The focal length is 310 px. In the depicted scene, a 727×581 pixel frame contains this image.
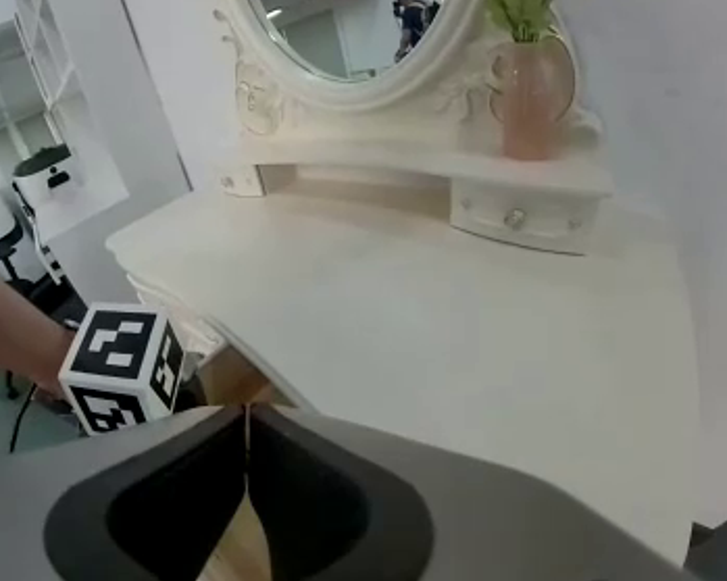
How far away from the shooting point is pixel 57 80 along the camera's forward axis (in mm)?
747

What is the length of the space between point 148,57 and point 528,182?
3.725ft

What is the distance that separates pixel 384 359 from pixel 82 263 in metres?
1.089

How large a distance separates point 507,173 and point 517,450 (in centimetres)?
27.7

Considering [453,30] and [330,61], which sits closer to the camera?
[453,30]

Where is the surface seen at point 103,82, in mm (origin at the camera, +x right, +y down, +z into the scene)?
(-788, -682, 649)

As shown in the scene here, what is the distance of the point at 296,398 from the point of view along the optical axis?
265mm

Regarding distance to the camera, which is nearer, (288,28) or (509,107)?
(509,107)

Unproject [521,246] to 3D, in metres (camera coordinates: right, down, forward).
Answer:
(0.196, -0.049, 0.396)

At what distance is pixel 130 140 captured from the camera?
79.9cm

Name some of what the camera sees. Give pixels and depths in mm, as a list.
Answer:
- small shelf drawer [509, 209]: 370 mm

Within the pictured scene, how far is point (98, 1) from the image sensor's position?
52.2 centimetres

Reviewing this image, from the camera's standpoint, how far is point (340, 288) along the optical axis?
0.369 m

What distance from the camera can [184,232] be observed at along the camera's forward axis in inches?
21.16

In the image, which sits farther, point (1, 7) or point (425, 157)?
point (1, 7)

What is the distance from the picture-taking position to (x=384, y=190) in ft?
1.861

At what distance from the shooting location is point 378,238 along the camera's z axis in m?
0.445

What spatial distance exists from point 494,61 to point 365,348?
15.04 inches
